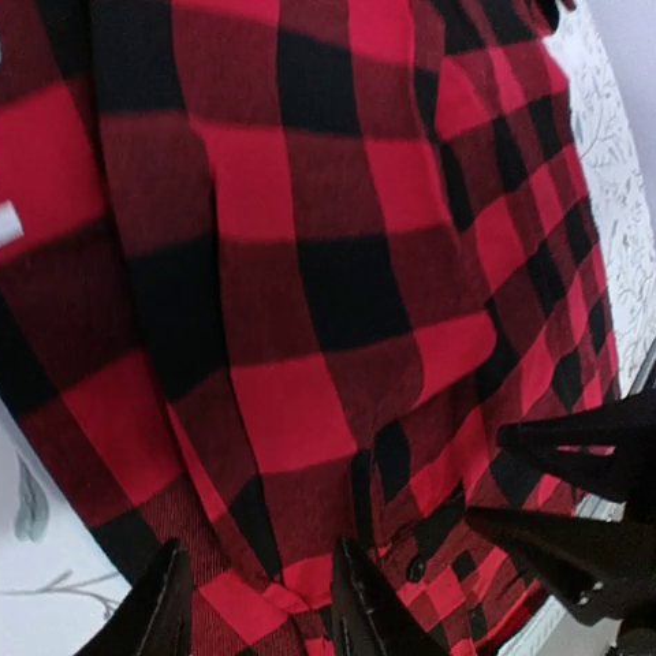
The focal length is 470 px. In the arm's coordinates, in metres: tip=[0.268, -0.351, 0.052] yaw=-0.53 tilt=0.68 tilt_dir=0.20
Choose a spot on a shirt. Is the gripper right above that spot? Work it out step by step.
Shirt: pixel (263, 252)
Going straight down, the gripper lands at: (197, 502)
Offset right in the image ≈ 0.024 m
Offset up in the image ≈ 0.072 m
Image right, in the arm's axes = (cos(yaw), sin(yaw)) = (cos(-0.53), sin(-0.53)) = (0.863, -0.506)
Image up, in the arm's axes = (-sin(yaw), cos(yaw)) = (0.506, 0.863)
Move = offset right × image right + offset up × image up = 0.024 × (0.863, -0.506) + 0.072 × (0.506, 0.863) = (0.057, 0.050) m
Target = tip + move = (0.268, -0.351) + (0.057, 0.050) = (0.325, -0.301) m
Distance to move = √(0.057² + 0.050²) = 0.076 m
Lined up (within 0.02 m)? 0.076 ≥ 0.02, so no
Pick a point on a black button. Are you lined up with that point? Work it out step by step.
Black button: pixel (416, 573)
Going straight down, the gripper lands at: (197, 502)
Offset right in the image ≈ 0.099 m
Offset up in the image ≈ -0.059 m
Image right, in the arm's axes = (cos(yaw), sin(yaw)) = (cos(-0.53), sin(-0.53)) = (0.863, -0.506)
Image up, in the arm's axes = (-sin(yaw), cos(yaw)) = (0.506, 0.863)
Move = offset right × image right + offset up × image up = 0.099 × (0.863, -0.506) + (-0.059) × (0.506, 0.863) = (0.056, -0.101) m
Target = tip + move = (0.268, -0.351) + (0.056, -0.101) = (0.324, -0.452) m
Distance to move = √(0.056² + (-0.101)²) = 0.115 m
Lined up (within 0.02 m)? 0.115 ≥ 0.02, so no
